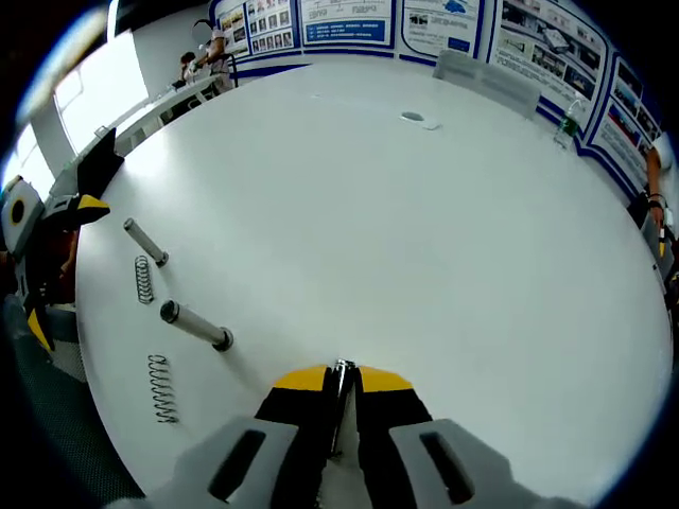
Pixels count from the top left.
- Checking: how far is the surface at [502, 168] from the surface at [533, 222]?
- 10.5 cm
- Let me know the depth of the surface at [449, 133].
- 28.5 cm
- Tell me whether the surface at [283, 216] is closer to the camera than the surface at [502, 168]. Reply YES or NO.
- YES
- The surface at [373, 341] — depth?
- 13.1 cm
